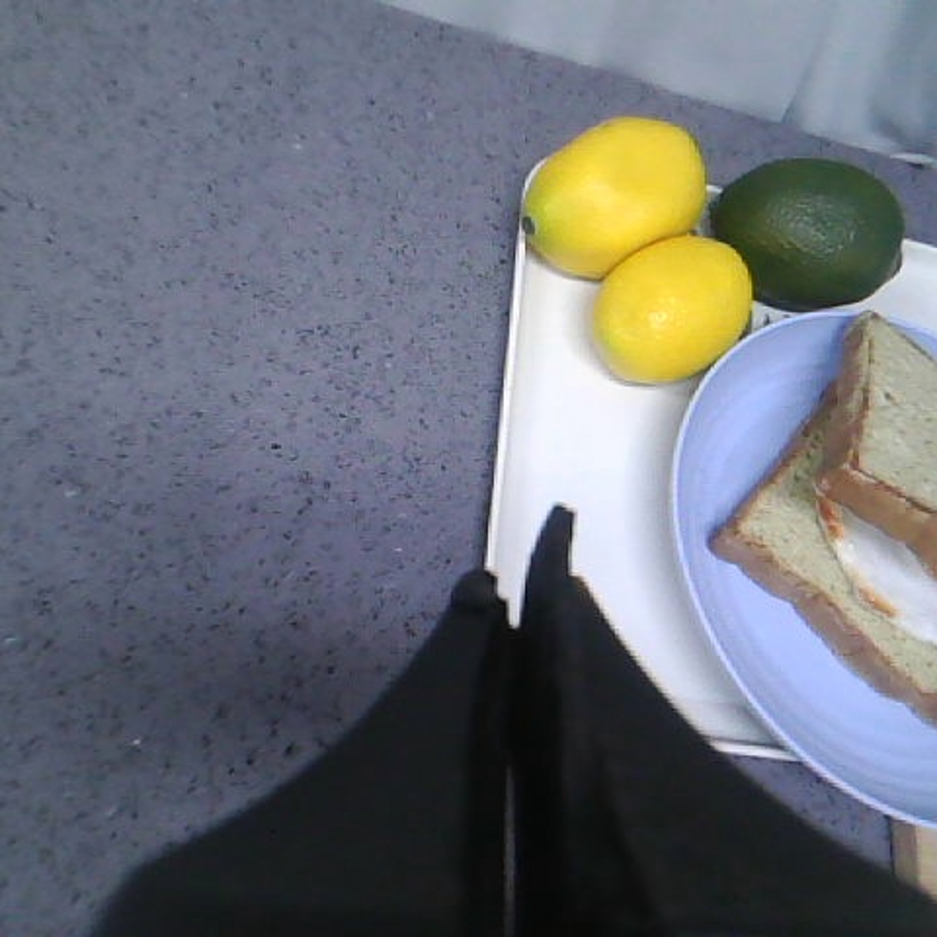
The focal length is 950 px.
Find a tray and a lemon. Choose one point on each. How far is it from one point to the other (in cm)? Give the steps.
Tray: pixel (584, 440), depth ≈ 41.0 cm
Lemon: pixel (623, 186), depth ≈ 39.9 cm
Difference in the image plane ≈ 10.7 cm
Depth difference = 41.0 − 39.9 = 1.1 cm
Distance = √(difference in the image plane² + depth difference²) = √(10.7² + 1.1²) = 10.8 cm
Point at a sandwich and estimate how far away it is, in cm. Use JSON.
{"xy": [932, 541], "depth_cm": 35.4}
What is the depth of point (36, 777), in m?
0.303
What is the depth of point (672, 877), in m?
0.061
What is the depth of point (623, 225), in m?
0.399
